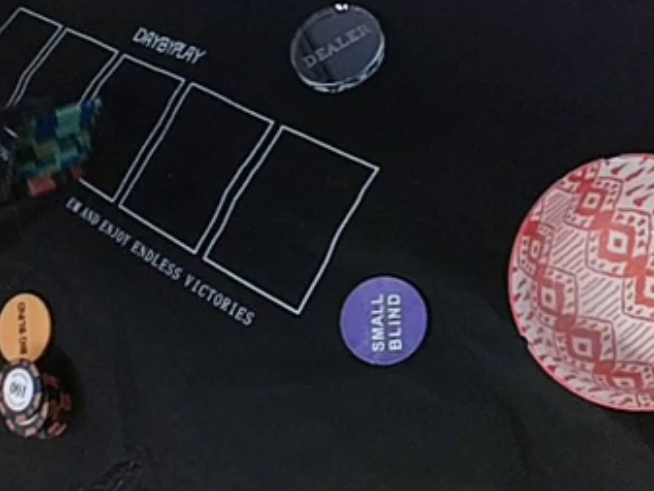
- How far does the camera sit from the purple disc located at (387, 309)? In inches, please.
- About 13.4 in
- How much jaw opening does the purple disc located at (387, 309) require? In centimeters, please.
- About 4.6 cm
